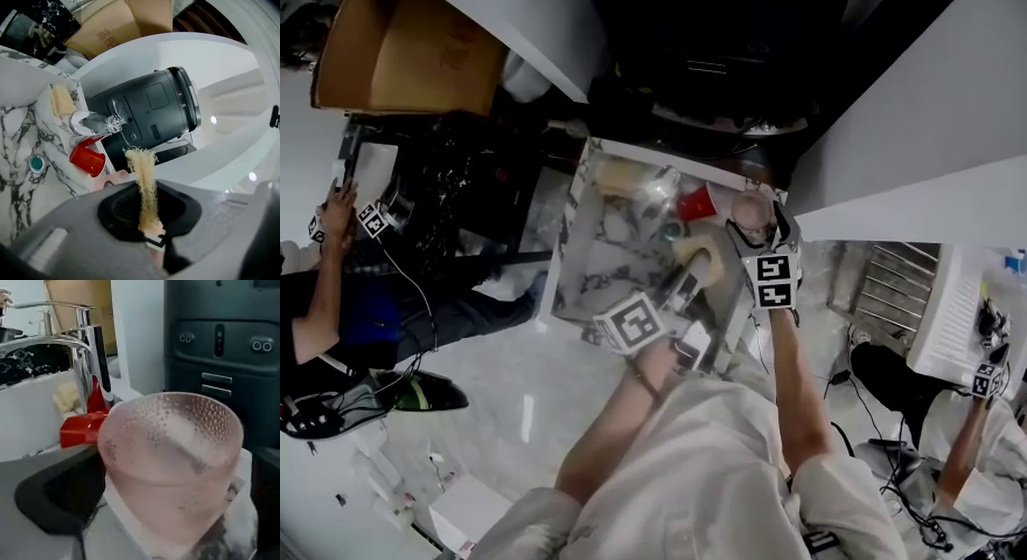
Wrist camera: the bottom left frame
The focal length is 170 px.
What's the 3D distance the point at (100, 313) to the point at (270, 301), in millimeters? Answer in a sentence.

The distance separating the point at (100, 313) and the point at (270, 301) is roughly 831 mm.

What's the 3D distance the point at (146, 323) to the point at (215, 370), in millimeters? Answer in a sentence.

The distance separating the point at (146, 323) and the point at (215, 370) is roughly 455 mm.

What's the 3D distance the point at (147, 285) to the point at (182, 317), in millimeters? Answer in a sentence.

The distance separating the point at (147, 285) and the point at (182, 317) is roughly 348 mm.

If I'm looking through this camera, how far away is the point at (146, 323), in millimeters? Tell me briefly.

The depth of the point at (146, 323) is 712 mm.

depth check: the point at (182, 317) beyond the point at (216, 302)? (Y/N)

Y

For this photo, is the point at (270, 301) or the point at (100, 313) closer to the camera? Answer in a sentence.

Between the point at (270, 301) and the point at (100, 313), the one that comes first in depth is the point at (270, 301).

